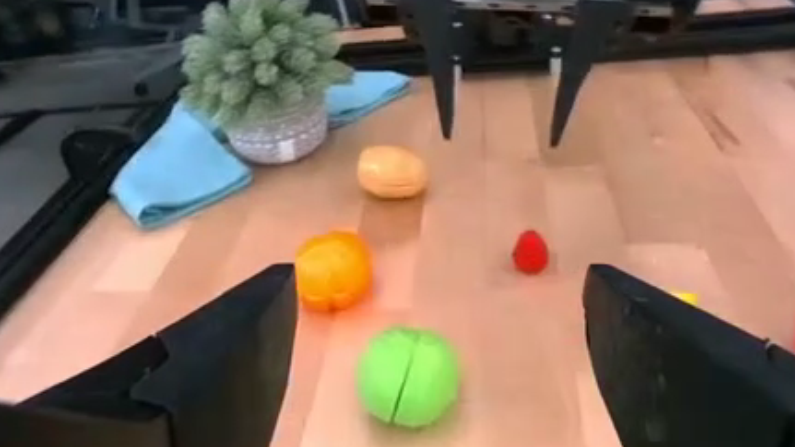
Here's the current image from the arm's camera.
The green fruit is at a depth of 28.3 cm.
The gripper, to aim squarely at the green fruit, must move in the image down.
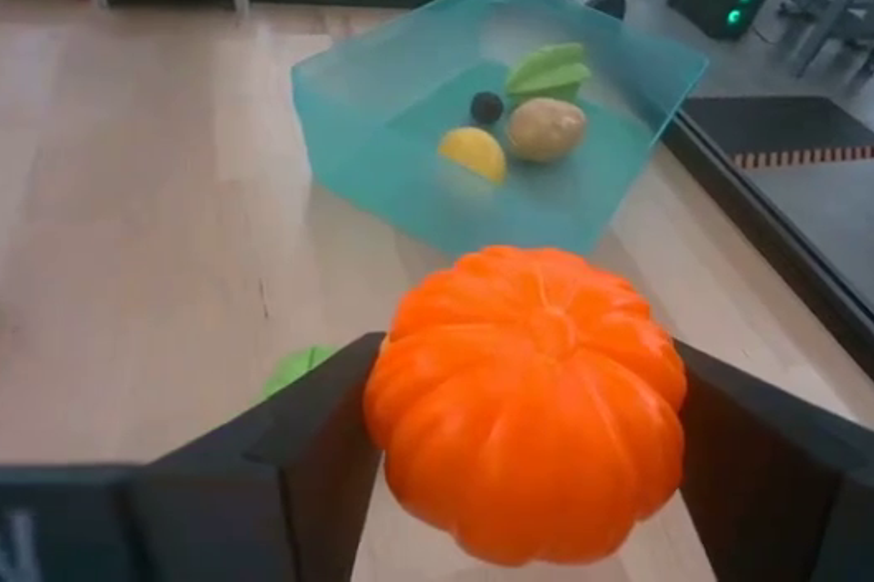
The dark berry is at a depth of 38.9 cm.
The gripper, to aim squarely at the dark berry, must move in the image up.
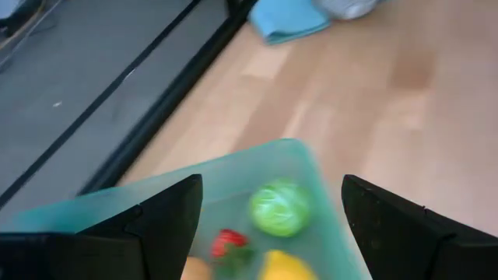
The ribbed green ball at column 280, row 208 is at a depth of 20.7 cm.
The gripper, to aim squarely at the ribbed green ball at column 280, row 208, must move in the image down.
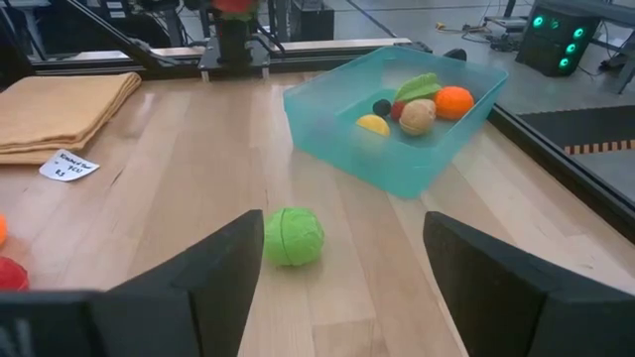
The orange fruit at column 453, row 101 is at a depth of 43.7 cm.
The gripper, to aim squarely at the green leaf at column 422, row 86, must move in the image up.
